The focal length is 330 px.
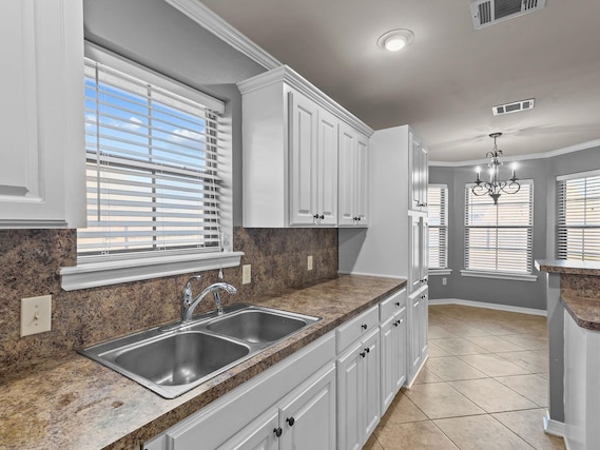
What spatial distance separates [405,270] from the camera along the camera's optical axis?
283 centimetres

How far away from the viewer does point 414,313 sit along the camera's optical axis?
3005 mm

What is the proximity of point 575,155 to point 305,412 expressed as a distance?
5529 millimetres

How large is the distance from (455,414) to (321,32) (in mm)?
2867

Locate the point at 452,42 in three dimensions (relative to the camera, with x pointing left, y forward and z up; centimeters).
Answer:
(-98, 214, 117)

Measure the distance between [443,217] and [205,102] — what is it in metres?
5.12

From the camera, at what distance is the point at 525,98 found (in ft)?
10.1

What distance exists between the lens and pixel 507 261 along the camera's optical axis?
5646 millimetres

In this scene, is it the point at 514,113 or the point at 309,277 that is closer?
the point at 309,277

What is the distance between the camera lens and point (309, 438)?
144 centimetres

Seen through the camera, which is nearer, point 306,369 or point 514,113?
point 306,369

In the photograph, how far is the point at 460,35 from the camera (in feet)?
6.77

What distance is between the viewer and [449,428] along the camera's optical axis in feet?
7.76

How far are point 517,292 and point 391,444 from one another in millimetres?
4473

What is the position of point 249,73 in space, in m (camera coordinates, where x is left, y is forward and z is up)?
(0.34, 2.17, 1.01)

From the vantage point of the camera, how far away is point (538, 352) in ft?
12.3

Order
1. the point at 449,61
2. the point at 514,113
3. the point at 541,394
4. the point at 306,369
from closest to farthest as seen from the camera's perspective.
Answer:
the point at 306,369 < the point at 449,61 < the point at 541,394 < the point at 514,113

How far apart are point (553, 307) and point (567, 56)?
173 centimetres

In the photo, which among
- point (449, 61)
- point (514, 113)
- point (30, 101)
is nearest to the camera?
point (30, 101)

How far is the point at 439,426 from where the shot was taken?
2.39 metres

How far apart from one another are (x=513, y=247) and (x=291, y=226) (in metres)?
5.13

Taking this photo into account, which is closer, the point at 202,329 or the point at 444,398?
the point at 202,329

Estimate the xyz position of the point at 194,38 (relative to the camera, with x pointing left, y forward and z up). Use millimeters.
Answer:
(584, 1789, 1029)
